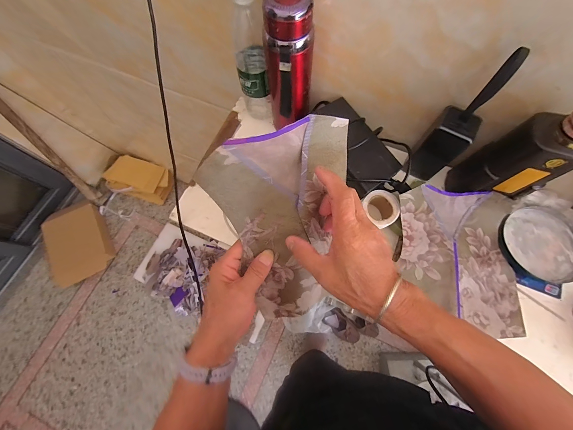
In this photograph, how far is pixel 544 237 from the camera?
418 mm

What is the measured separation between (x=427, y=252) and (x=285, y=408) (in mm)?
344

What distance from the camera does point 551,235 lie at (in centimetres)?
41.8

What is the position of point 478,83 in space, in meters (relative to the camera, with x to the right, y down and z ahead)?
(0.261, -0.179, 0.334)

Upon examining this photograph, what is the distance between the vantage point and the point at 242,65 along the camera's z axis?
1.318 feet

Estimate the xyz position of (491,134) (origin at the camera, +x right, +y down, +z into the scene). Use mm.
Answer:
(319, -125, 381)

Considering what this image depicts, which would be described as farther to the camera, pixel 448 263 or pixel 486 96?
pixel 448 263

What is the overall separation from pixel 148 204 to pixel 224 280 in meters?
1.294

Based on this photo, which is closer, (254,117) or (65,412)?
(254,117)

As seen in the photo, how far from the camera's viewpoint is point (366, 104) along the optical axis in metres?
0.440

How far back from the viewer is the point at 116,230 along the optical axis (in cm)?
133.1

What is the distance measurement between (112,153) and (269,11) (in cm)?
141.7

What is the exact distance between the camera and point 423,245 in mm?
398

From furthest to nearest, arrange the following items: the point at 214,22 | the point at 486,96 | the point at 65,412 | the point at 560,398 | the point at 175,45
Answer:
the point at 65,412 → the point at 175,45 → the point at 214,22 → the point at 486,96 → the point at 560,398

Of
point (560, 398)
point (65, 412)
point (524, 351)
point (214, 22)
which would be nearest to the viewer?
point (560, 398)

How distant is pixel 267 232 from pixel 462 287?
0.335 m

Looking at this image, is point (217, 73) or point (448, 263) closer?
point (448, 263)

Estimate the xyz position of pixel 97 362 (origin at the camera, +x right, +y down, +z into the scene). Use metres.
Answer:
(-0.847, 0.663, 1.099)

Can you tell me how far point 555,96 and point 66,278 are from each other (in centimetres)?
172.6

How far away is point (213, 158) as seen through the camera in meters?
0.235

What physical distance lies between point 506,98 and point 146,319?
4.793 ft

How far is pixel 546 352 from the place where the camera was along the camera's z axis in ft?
1.215

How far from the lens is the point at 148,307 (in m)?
1.195
